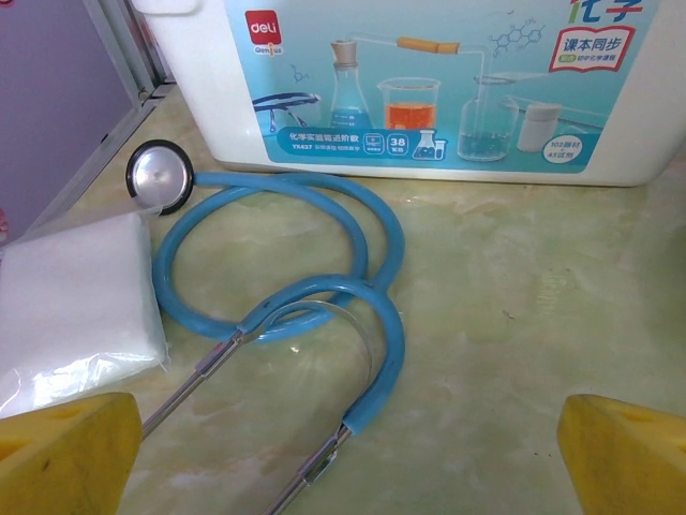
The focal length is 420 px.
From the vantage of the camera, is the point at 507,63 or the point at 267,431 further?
the point at 507,63

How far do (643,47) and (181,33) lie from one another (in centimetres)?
20.9

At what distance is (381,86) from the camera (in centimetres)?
20.9

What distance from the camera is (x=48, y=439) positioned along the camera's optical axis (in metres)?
0.069

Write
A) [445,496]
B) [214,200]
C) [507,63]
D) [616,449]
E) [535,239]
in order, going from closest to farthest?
1. [616,449]
2. [445,496]
3. [507,63]
4. [535,239]
5. [214,200]

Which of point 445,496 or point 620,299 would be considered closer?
point 445,496

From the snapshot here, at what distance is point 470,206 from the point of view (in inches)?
9.55

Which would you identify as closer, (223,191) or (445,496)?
(445,496)

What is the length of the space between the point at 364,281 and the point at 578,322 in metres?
0.097

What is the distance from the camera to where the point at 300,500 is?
0.149 m

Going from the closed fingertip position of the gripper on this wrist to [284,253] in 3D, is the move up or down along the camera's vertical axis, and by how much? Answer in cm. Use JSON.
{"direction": "up", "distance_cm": 3.2}

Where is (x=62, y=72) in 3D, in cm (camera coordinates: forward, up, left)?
(35.7, 15.8, 24.0)

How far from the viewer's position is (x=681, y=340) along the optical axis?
6.95 inches

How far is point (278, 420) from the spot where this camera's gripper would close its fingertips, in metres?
0.086

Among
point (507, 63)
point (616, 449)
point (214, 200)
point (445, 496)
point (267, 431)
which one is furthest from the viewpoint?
point (214, 200)

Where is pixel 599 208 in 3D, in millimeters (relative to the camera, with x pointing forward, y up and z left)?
(233, 27, -143)

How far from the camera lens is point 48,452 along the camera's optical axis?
2.65 inches

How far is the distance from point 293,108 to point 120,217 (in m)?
0.111

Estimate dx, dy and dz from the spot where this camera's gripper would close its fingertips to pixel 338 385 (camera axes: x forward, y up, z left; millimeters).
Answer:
(82, -24, 3)

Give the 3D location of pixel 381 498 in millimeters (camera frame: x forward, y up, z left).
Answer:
(147, -85, -13)

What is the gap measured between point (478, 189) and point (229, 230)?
0.149 m

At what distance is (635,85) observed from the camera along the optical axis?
189 millimetres

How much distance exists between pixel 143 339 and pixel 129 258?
0.051 m

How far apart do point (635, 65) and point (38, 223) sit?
0.404 metres

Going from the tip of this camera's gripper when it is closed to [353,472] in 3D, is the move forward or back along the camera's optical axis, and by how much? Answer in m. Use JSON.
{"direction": "forward", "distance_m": 0.058}

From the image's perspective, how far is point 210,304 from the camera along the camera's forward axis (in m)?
0.211

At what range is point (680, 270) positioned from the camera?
0.657 ft
